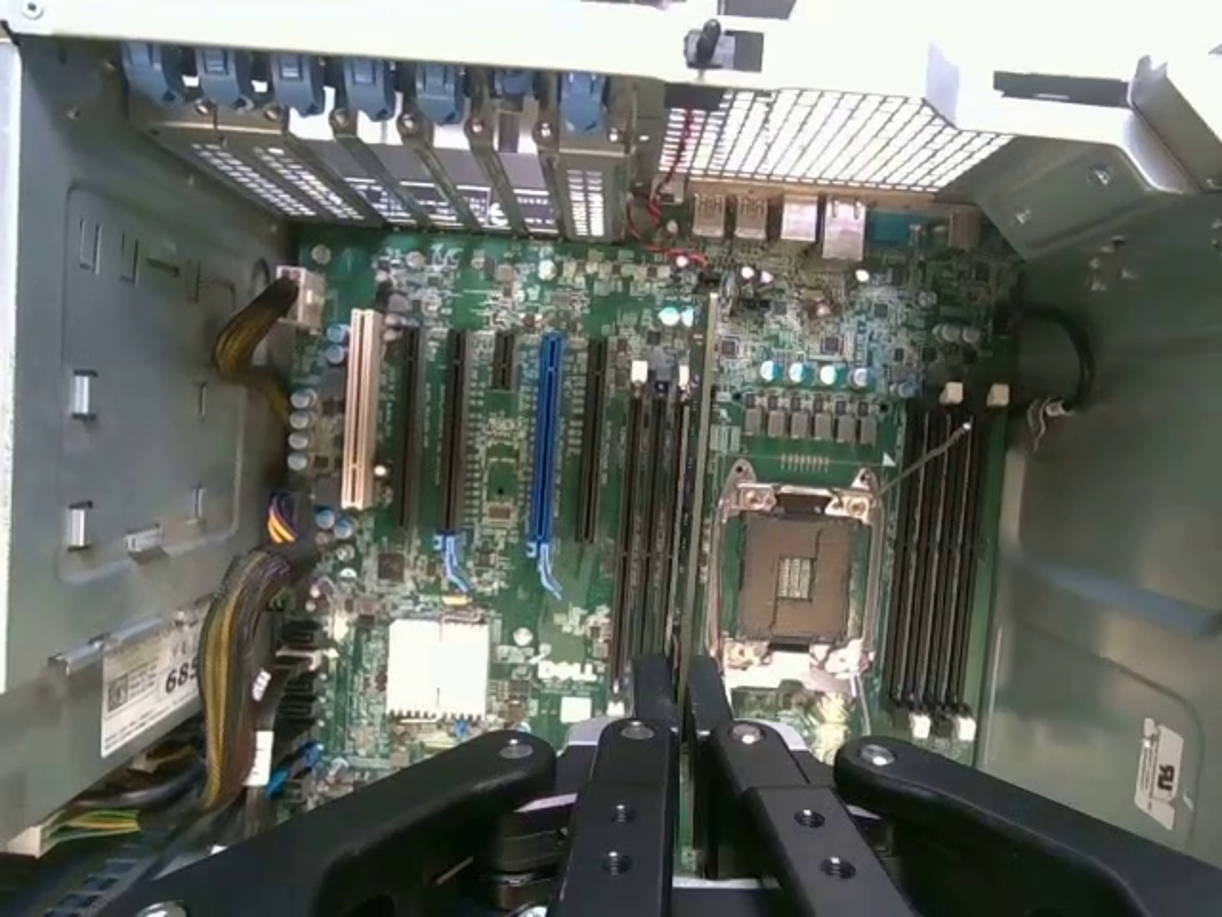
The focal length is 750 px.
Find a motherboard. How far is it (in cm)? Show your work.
Position in the image: (575, 459)
Opposite edges: (286, 516), (996, 496)
Apparent size = sqrt((996 - 286)^2 + (516 - 496)^2) = 710 px
Actual size: about 31.1 cm
Distance = focal length * actual size / apparent size = 750 * 31.1 / 710 = 32.9 cm
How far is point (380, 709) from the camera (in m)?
0.338
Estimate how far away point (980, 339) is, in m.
0.333
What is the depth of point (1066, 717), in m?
0.288
